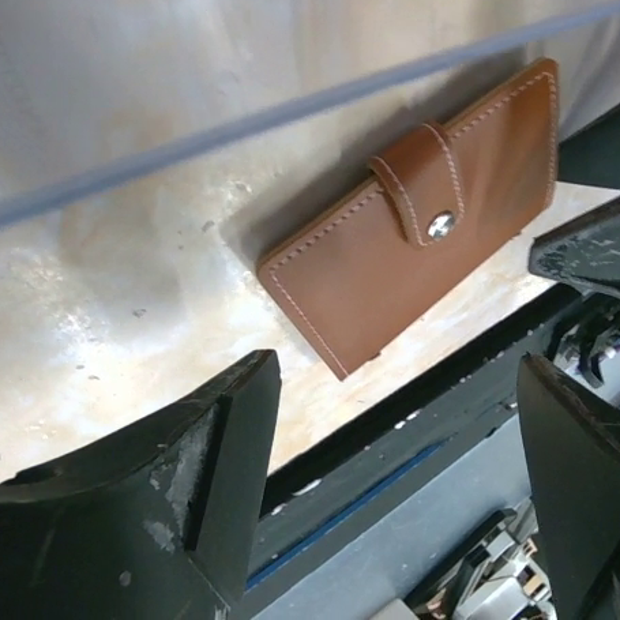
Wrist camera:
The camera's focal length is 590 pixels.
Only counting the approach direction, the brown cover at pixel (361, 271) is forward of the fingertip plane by 3.6cm.
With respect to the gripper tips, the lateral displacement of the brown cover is 1.0cm to the left.
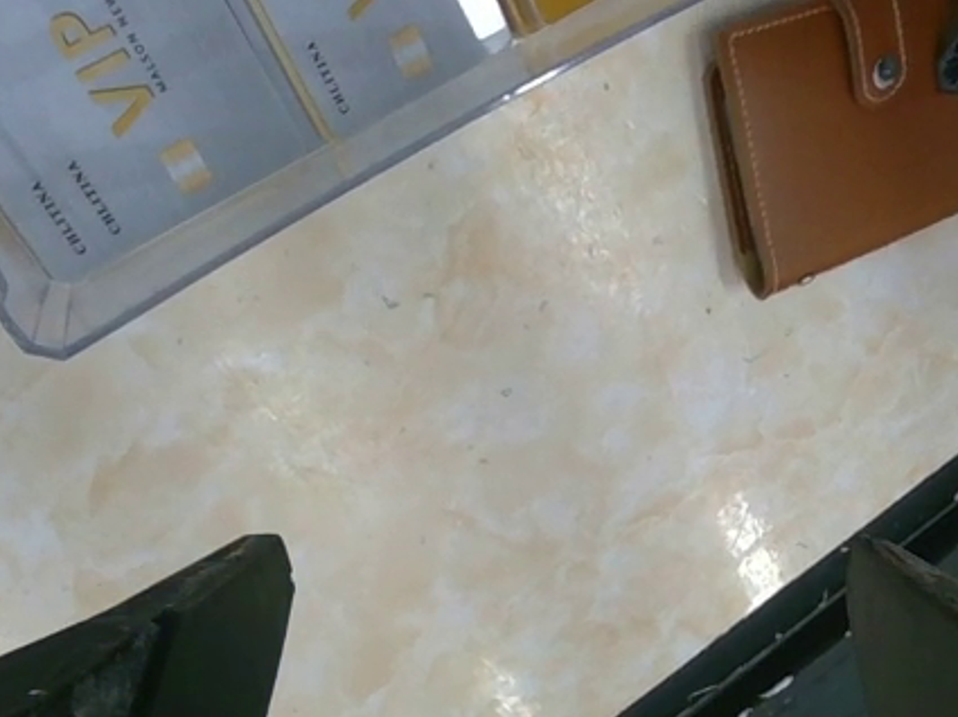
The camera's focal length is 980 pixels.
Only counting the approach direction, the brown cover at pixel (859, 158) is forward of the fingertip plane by 18.5cm.
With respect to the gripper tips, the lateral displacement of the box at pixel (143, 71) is 9.5cm to the left.
